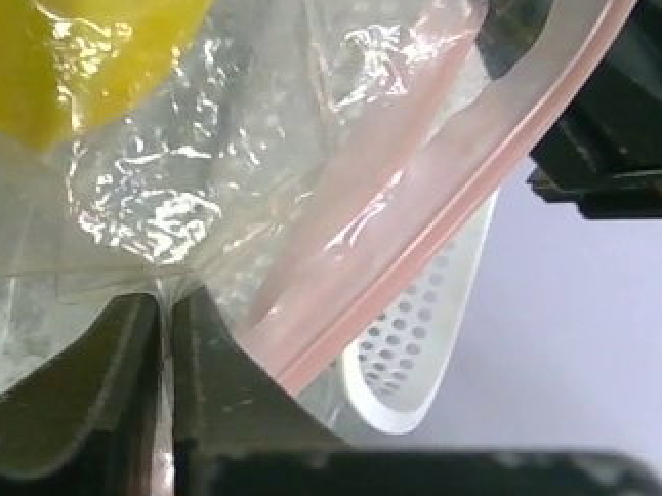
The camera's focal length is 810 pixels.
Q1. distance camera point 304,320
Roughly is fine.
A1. 15cm

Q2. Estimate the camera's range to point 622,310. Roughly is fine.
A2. 74cm

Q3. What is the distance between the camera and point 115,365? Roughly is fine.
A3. 10cm

